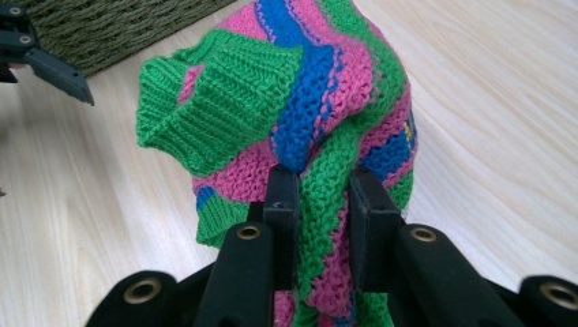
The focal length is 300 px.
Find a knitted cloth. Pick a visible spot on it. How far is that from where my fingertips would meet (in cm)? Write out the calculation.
Where the fingertips would meet: at (311, 186), depth ≈ 11.2 cm
Knitted cloth: at (284, 93), depth ≈ 8.6 cm
Ahead = object depth - fingertip depth = 8.6 - 11.2 = -2.6 cm
Right of the fingertips ≈ -1.0 cm
Down from the fingertips ≈ -2.9 cm
Distance = √(ahead² + right² + down²) = √((-2.6)² + (-1.0)² + (-2.9)²) = 4.0 cm
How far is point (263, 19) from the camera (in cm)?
11.5
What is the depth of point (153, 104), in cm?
11.1
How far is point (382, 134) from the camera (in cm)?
10.1
